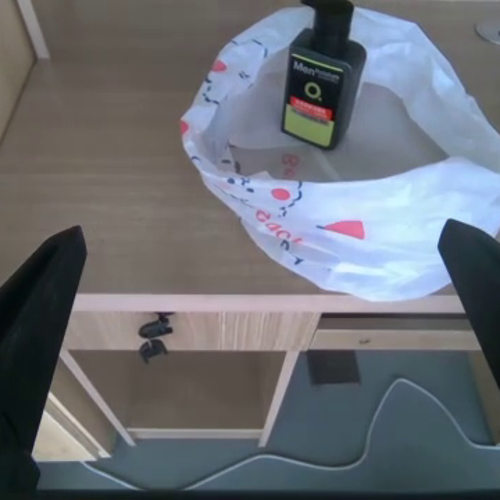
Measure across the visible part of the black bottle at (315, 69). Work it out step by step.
Actual size ≈ 6.4 cm
Edges: (288, 62), (358, 80)
Apparent size = √((358 - 288)² + (80 - 62)²) = 72 px
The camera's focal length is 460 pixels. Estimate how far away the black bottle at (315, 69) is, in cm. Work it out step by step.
Distance from the camera = focal length × actual size / apparent size = 460 × 6.4 / 72 = 40.9 cm
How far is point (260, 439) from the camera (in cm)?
95.7
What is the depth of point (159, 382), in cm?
91.7
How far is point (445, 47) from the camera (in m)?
0.578
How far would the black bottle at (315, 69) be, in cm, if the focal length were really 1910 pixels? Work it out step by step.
Distance from the camera = focal length × actual size / apparent size = 1910 × 6.4 / 72 = 169.8 cm
